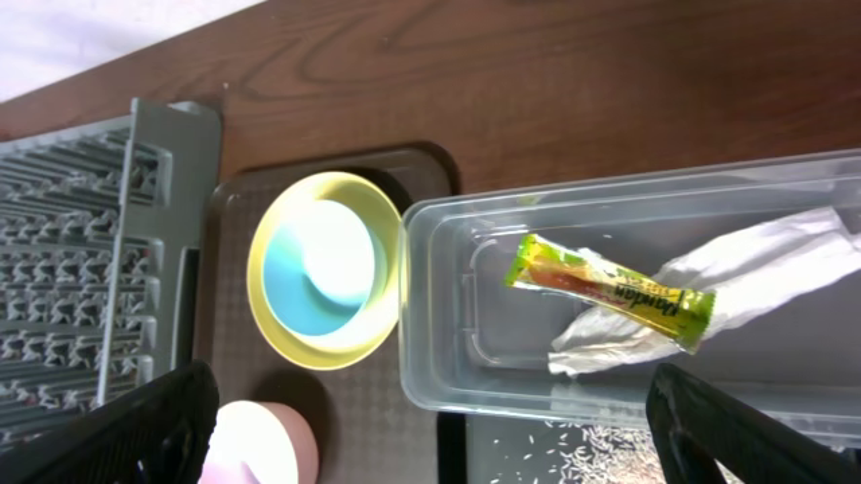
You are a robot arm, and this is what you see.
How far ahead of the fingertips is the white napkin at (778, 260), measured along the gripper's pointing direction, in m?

0.168 meters.

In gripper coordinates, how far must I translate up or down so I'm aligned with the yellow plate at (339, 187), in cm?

Down by 5.7 centimeters.

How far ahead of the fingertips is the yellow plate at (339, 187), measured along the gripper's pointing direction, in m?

0.330 meters.

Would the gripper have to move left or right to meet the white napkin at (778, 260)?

Right.

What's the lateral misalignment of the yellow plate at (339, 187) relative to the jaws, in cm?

Left by 8.6 centimeters.

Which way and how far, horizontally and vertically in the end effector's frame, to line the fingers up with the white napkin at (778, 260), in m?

Right by 0.217 meters; down by 0.051 meters.

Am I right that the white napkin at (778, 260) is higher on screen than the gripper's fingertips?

Yes.

